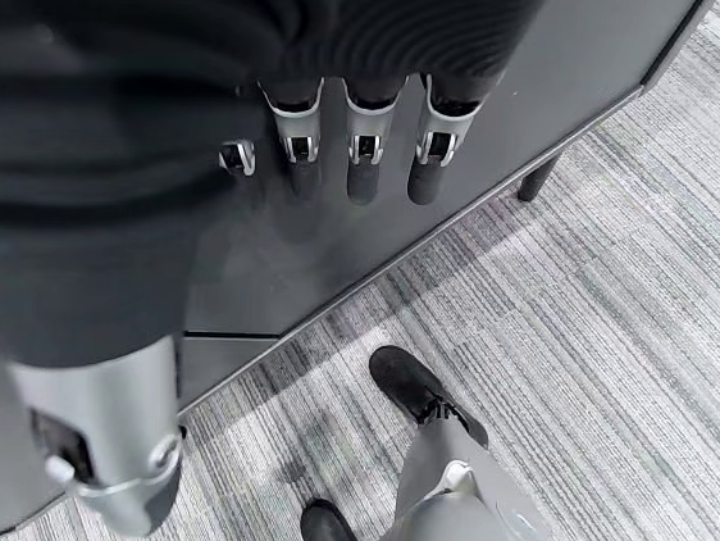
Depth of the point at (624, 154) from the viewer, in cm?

roughly 62.2 cm

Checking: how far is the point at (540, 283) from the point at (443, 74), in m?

roughly 0.579 m

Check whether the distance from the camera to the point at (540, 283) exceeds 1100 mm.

no

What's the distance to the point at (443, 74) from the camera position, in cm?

roughly 7.2 cm

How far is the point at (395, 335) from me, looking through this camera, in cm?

roughly 61.6 cm

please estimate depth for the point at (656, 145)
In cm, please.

roughly 61.7 cm

